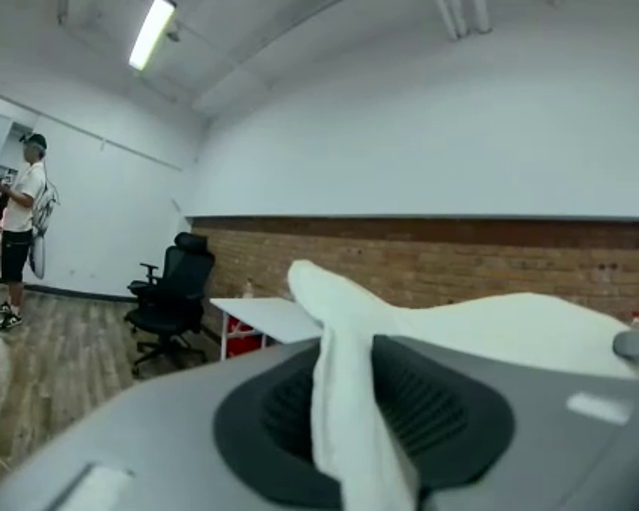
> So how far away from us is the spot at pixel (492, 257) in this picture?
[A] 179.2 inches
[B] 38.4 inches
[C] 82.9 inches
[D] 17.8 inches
B
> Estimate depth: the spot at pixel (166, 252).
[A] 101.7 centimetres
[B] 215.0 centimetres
B
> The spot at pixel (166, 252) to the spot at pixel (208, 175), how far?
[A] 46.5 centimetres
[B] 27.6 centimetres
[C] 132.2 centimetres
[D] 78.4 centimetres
C
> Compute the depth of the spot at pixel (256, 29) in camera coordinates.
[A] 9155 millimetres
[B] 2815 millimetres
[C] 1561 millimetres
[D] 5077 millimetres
C
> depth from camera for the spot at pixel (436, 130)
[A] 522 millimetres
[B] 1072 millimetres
B
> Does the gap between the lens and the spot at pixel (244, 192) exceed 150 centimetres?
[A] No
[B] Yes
B
